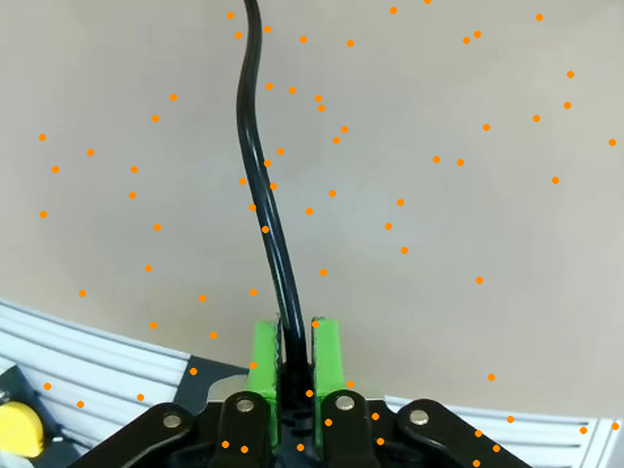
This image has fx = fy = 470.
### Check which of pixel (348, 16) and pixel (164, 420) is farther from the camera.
pixel (348, 16)

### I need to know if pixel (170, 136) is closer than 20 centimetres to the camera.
no

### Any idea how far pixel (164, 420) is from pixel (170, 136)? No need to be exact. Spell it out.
twenty-three centimetres

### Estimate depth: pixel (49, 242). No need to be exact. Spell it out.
twenty-nine centimetres

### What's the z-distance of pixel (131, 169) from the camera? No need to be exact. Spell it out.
thirty centimetres

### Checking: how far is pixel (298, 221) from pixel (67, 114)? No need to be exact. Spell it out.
eighteen centimetres

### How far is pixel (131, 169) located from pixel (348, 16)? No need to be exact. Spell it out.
eighteen centimetres

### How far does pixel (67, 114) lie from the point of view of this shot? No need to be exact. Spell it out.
twenty-nine centimetres

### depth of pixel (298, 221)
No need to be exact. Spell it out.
thirty centimetres

